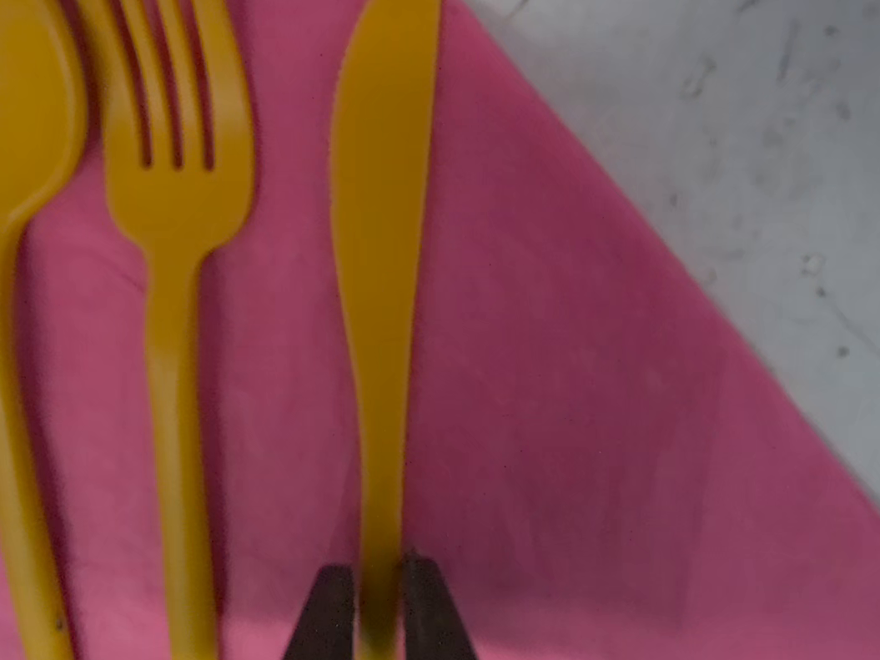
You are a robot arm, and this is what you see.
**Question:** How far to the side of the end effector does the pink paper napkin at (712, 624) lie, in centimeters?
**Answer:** right: 5.9

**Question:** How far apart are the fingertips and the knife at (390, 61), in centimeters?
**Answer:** 7.9

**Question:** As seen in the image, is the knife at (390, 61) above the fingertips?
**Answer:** yes

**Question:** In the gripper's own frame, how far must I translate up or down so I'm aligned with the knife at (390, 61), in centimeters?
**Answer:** up: 7.6

